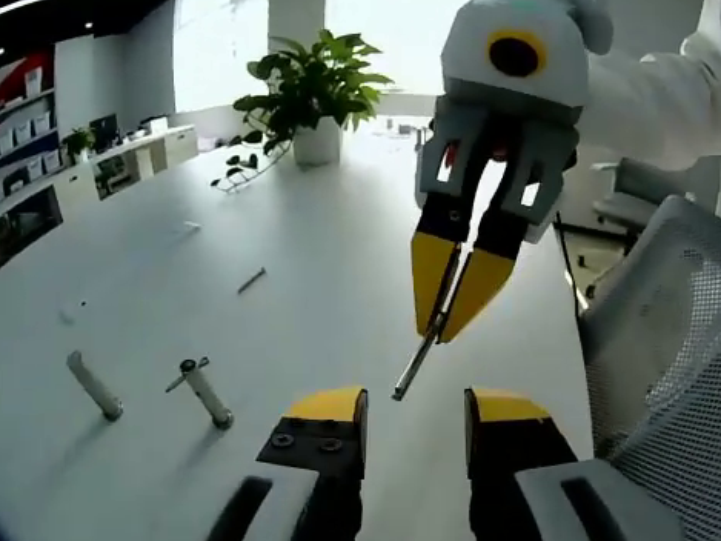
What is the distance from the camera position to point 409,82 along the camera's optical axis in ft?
7.22

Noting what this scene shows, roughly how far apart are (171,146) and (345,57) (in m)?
2.82

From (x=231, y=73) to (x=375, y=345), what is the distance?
12.196 ft

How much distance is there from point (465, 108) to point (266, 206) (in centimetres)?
49.3

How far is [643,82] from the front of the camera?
141mm

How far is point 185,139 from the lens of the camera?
2.81 m

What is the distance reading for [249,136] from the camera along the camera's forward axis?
71.6 cm

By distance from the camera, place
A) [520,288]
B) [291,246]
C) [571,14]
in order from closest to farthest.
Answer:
[571,14], [520,288], [291,246]

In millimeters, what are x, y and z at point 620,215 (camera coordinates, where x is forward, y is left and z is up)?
(1147, -1199, 240)

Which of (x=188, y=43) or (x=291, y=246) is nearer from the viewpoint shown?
(x=291, y=246)

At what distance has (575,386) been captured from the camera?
213 millimetres

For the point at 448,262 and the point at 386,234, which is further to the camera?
the point at 386,234

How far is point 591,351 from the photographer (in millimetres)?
249

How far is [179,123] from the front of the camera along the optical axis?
356.4 centimetres

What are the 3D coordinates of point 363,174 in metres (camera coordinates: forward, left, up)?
(0.733, -0.004, 0.222)

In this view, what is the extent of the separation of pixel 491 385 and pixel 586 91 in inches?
8.50

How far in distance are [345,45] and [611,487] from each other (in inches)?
34.01

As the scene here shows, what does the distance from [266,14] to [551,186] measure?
351.5cm

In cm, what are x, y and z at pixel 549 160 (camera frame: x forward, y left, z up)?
(13.9, -9.6, 5.6)

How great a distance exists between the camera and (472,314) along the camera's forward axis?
139 mm

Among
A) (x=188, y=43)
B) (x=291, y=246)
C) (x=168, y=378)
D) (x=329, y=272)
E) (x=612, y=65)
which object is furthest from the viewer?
(x=188, y=43)

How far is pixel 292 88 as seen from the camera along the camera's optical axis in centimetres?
70.6

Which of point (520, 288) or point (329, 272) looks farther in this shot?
point (329, 272)
